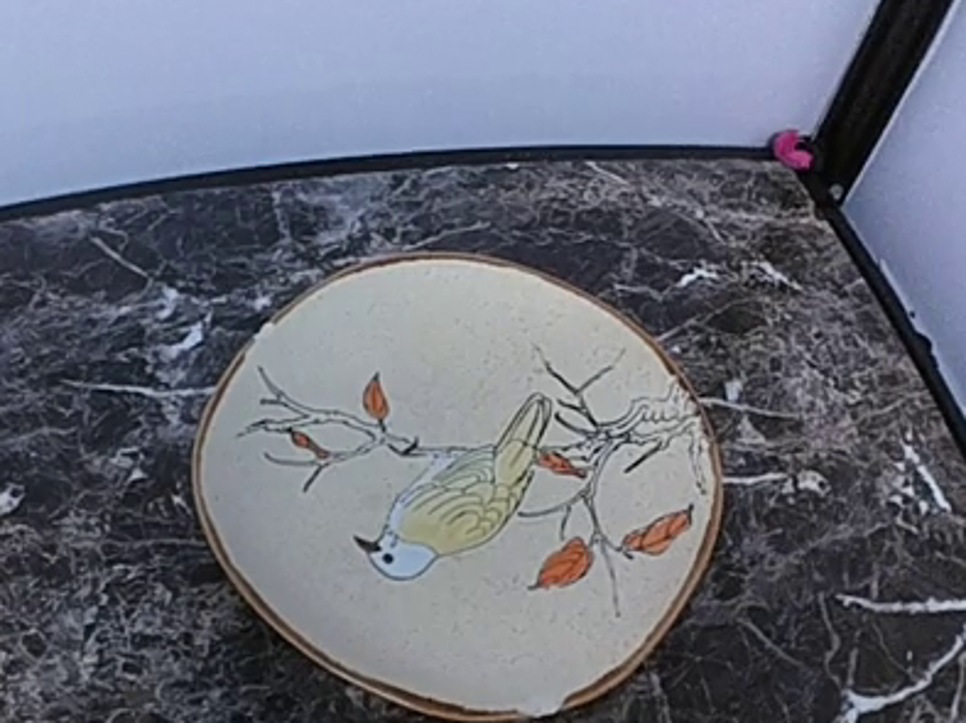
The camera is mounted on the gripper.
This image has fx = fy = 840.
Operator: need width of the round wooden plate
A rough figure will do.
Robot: Around 19 cm, I'd say.
